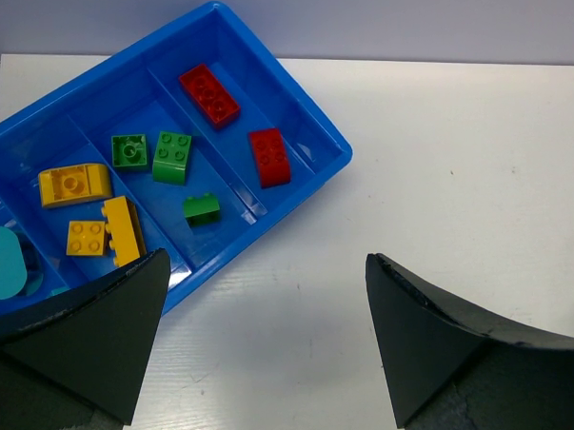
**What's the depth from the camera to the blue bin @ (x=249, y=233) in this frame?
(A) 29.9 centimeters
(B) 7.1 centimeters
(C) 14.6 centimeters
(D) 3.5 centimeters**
(A) 29.9 centimeters

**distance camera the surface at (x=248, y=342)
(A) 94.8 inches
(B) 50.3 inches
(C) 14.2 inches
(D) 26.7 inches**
(C) 14.2 inches

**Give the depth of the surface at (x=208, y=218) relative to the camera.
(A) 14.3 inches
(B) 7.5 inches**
(A) 14.3 inches

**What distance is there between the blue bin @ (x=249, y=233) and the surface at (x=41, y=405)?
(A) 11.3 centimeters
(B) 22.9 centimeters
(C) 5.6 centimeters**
(B) 22.9 centimeters

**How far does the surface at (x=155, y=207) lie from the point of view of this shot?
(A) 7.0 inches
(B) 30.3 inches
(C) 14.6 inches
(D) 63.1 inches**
(C) 14.6 inches

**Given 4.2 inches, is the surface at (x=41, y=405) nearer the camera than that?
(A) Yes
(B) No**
(A) Yes

